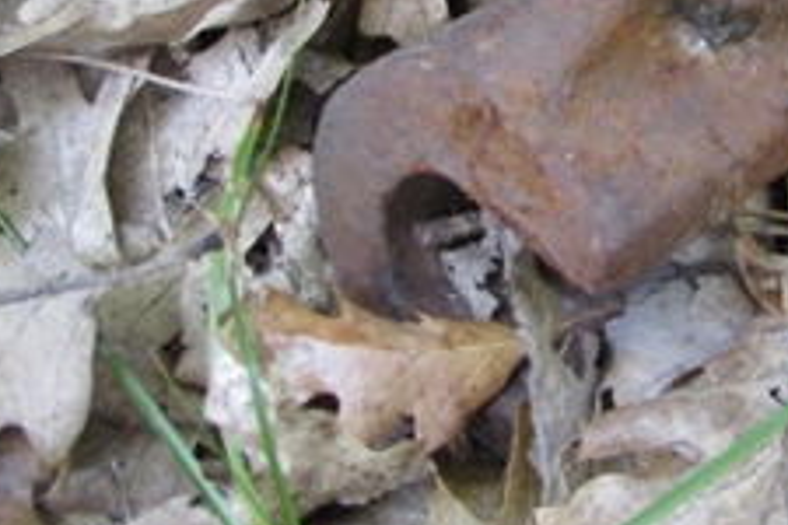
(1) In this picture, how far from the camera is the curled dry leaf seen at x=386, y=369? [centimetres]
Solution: 24.2 centimetres
